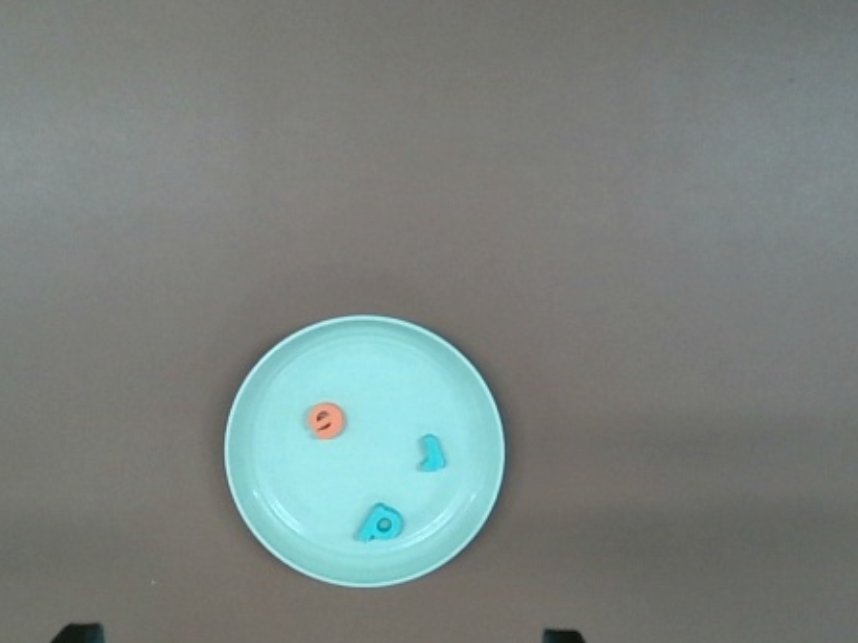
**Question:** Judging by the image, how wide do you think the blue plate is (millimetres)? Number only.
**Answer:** 198

